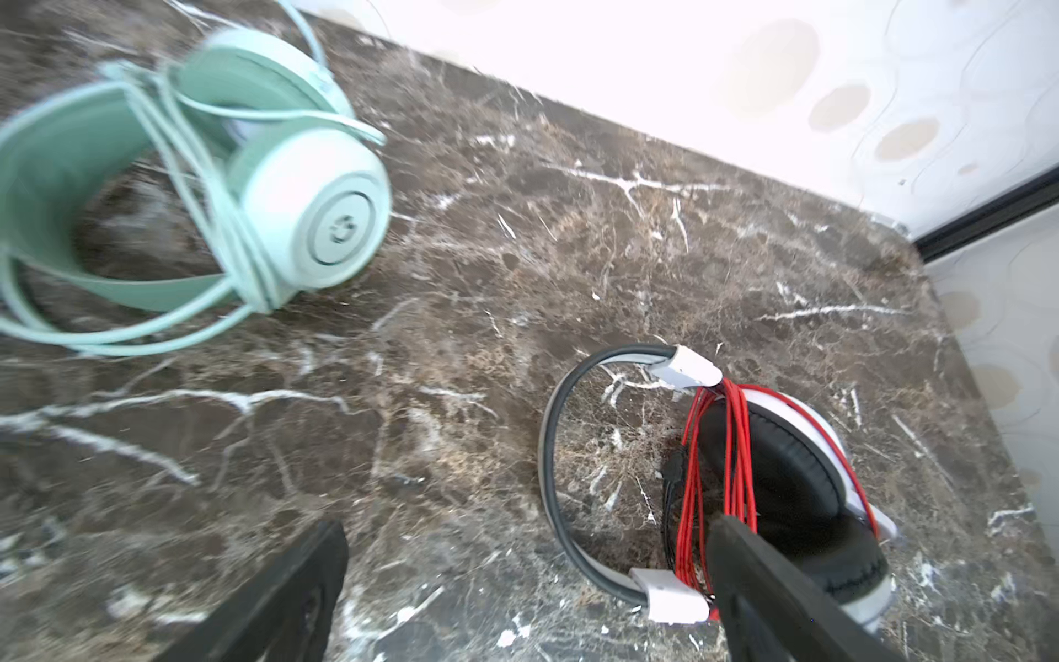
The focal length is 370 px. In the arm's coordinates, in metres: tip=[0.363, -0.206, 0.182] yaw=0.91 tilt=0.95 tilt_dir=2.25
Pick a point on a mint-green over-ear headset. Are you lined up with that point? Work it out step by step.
Mint-green over-ear headset: at (244, 116)
Going straight down, the gripper lands at: (441, 534)
Offset right in the image ≈ -0.144 m
Offset up in the image ≈ 0.211 m
Image right, in the arm's axes = (cos(yaw), sin(yaw)) = (cos(0.91), sin(0.91)) = (0.614, 0.790)
Image up, in the arm's axes = (-sin(yaw), cos(yaw)) = (-0.790, 0.614)
Move = offset right · image right + offset up · image up = -0.144 · (0.614, 0.790) + 0.211 · (-0.790, 0.614) = (-0.255, 0.016) m
New position = tip + move = (0.363, -0.206) + (-0.255, 0.016) = (0.108, -0.190) m
Length of the move = √((-0.255)² + 0.016²) = 0.256 m
Lined up (within 0.02 m)? 0.256 ≥ 0.02, so no
